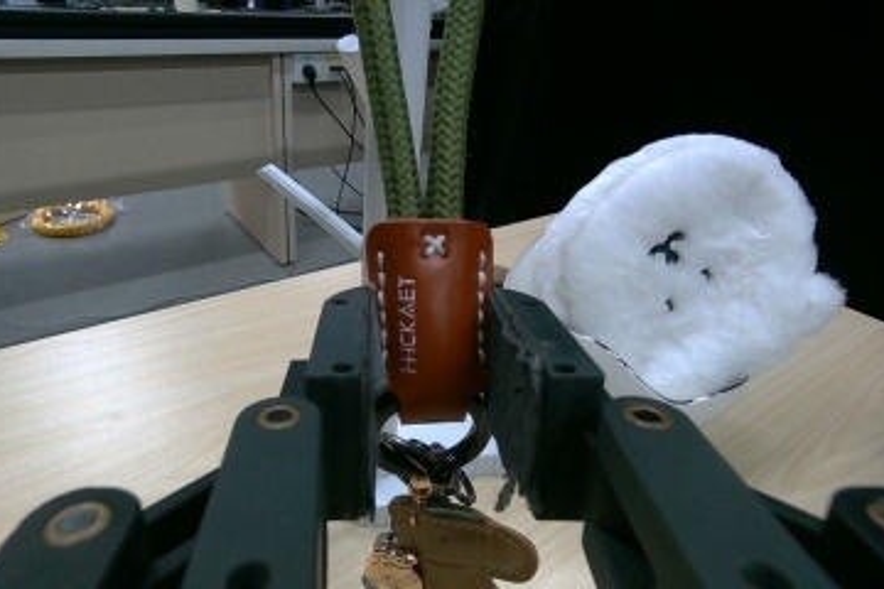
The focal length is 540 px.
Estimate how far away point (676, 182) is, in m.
0.26
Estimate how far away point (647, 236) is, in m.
0.26
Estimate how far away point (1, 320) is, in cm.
145.8
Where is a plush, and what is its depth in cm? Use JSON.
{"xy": [669, 263], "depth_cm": 26.6}
